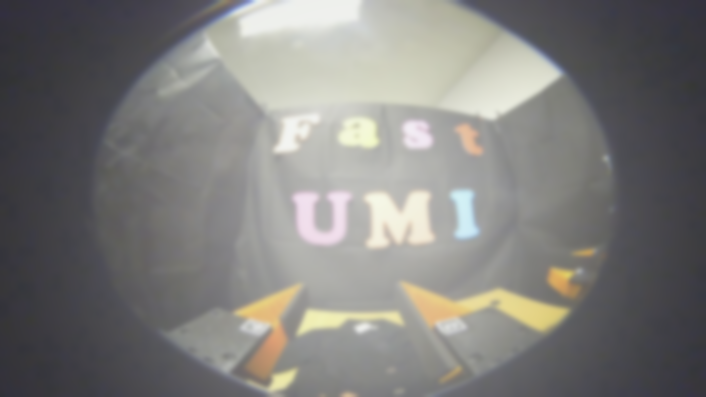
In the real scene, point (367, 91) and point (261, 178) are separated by 1972 mm, point to point.
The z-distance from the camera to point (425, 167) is 842 mm.
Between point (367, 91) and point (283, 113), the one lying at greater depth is point (367, 91).
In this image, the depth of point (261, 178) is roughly 934 mm.
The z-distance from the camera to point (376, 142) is 902 mm.
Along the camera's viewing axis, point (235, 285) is 703 mm out.
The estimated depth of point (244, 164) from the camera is 882 mm.
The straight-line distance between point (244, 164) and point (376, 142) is 791 mm.
